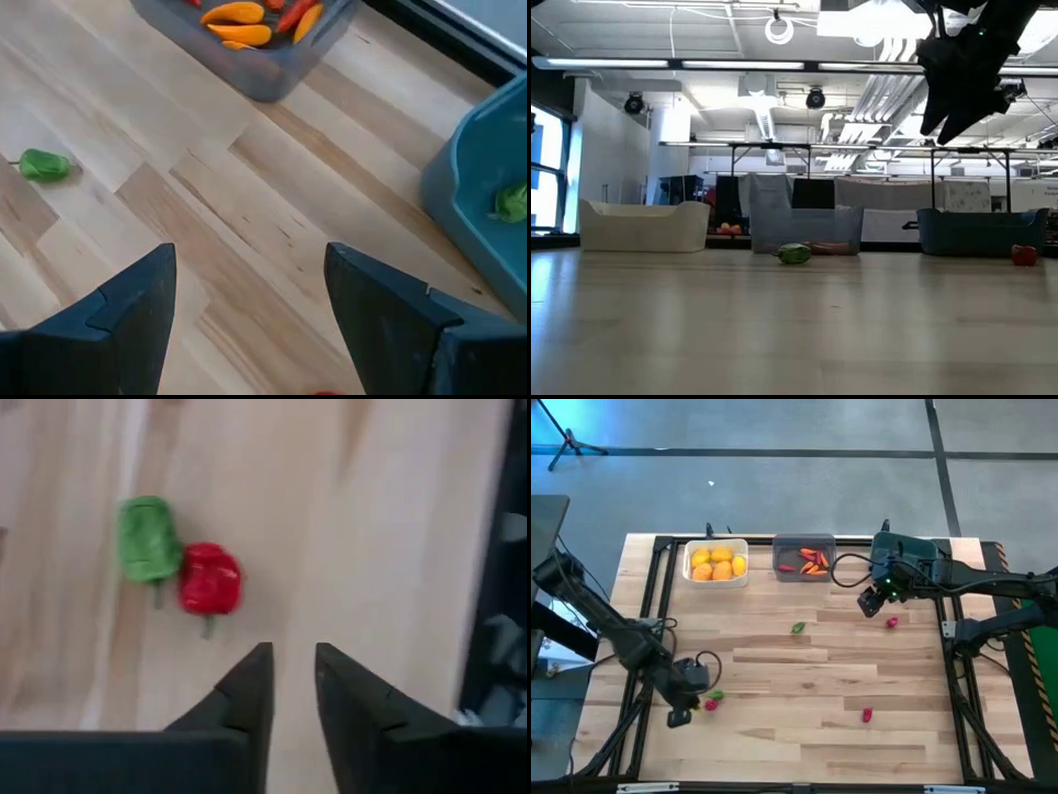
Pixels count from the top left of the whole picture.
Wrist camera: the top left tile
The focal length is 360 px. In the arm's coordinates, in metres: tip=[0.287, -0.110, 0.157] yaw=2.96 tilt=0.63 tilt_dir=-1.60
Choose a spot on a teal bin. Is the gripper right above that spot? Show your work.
Teal bin: at (482, 164)
Where the gripper would land: (262, 279)
Gap right in the image ~ 0.169 m
Gap up in the image ~ 0.085 m
Image right, in the arm's axes = (cos(yaw), sin(yaw)) = (cos(2.96), sin(2.96)) = (-0.984, 0.181)
Image up, in the arm's axes = (-sin(yaw), cos(yaw)) = (-0.181, -0.984)
Move = gap right * image right + gap up * image up = 0.169 * (-0.984, 0.181) + 0.085 * (-0.181, -0.984) = (-0.182, -0.053) m
Goal = tip + move = (0.287, -0.110) + (-0.182, -0.053) = (0.105, -0.163) m
Length of the move = sqrt((-0.182)**2 + (-0.053)**2) = 0.190 m
Lined up (within 0.02 m)? 0.190 >= 0.02, so no
